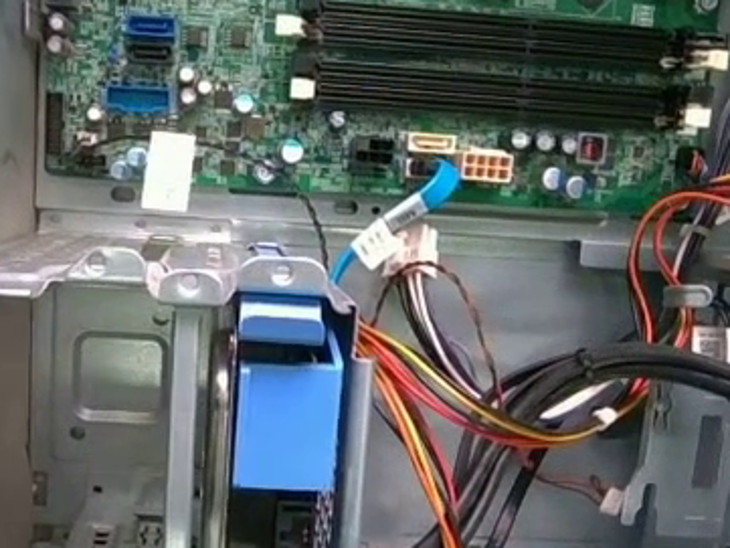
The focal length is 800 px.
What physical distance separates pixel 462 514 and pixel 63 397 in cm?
15.8

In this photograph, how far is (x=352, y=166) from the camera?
11.71 inches

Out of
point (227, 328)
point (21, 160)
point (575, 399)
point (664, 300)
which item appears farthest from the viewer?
point (664, 300)

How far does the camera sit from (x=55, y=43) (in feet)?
0.864

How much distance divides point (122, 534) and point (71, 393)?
0.059 meters

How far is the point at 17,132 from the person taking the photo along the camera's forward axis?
0.255m

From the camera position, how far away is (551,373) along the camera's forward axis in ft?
0.926

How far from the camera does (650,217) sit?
1.040ft

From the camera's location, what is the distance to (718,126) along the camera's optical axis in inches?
12.59

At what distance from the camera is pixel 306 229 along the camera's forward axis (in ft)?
1.012

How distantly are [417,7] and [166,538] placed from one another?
0.678 feet

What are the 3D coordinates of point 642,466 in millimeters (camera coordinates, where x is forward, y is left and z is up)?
(285, -94, -66)

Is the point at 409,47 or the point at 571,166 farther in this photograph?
the point at 571,166

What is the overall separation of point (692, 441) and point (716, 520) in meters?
0.031

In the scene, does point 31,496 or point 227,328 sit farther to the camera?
point 31,496

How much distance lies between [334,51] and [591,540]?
0.230m

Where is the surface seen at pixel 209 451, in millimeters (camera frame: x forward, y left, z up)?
(166, 33, -38)

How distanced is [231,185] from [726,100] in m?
0.193

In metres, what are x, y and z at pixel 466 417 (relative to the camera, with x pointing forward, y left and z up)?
(0.254, -0.031, -0.045)

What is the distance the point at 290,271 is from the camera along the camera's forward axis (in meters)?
0.157

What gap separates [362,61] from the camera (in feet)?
0.956

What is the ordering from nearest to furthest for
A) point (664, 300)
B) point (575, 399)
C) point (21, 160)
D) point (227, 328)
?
point (227, 328)
point (21, 160)
point (575, 399)
point (664, 300)

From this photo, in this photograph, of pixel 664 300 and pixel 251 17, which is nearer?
pixel 251 17
